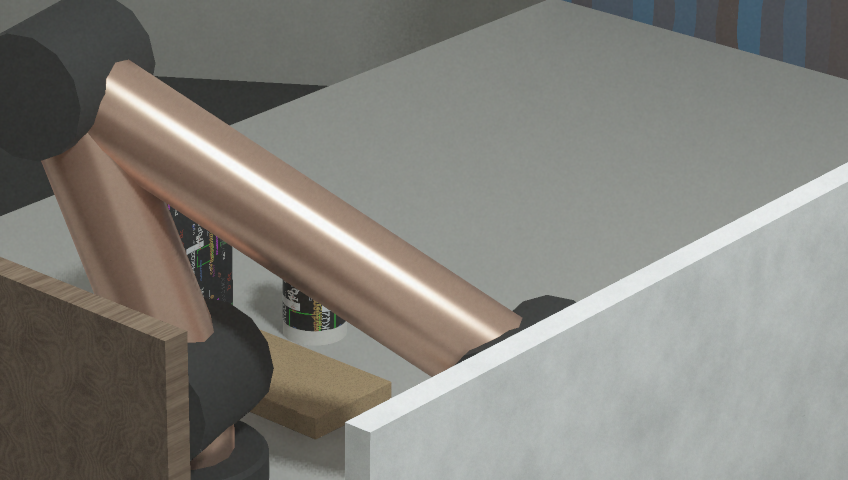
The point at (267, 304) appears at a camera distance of 2.92 meters.
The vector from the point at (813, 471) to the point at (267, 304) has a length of 0.83 meters.
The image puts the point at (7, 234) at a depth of 3.07 meters.
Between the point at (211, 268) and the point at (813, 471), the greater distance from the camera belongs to the point at (211, 268).
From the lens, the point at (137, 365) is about 1.91 meters away.
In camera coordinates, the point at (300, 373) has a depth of 2.74 meters.
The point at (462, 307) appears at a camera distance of 2.46 meters.
